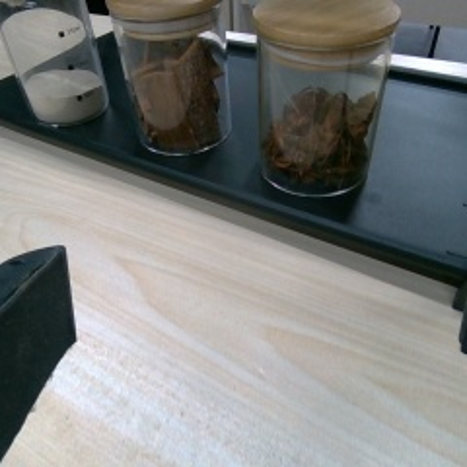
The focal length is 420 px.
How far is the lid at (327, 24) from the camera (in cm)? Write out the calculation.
Actual size ≈ 6.0 cm
Opposite edges: (255, 24), (395, 24)
Size in the image = 395 - 255 = 140 px
Distance from the camera = focal length * actual size / size in the image = 420 * 6.0 / 140 = 18.0 cm
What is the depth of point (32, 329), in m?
0.069
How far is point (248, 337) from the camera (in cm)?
18.1
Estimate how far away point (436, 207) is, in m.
0.222
